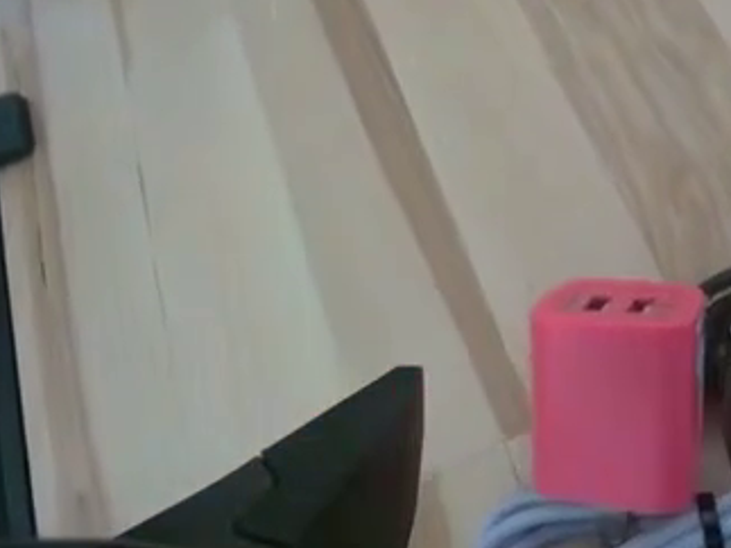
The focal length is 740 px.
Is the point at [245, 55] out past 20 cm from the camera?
yes

